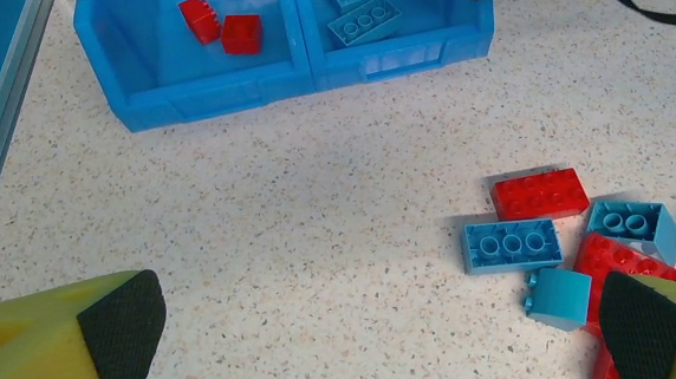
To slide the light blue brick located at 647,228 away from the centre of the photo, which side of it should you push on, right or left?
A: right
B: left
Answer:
B
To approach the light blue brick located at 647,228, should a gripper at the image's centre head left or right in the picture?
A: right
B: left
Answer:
A
